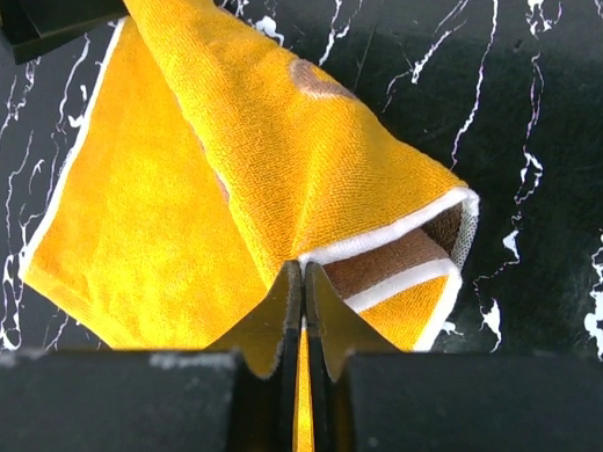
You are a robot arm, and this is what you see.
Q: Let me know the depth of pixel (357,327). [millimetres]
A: About 91 millimetres from the camera.
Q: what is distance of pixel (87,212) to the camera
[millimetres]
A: The depth is 293 millimetres.
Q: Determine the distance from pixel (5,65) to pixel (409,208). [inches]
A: Straight line: 13.6 inches.
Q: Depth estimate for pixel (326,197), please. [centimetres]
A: Estimated at 16.3 centimetres.
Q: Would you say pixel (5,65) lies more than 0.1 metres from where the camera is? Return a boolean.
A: True
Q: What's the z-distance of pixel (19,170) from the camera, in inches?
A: Maybe 13.3 inches.
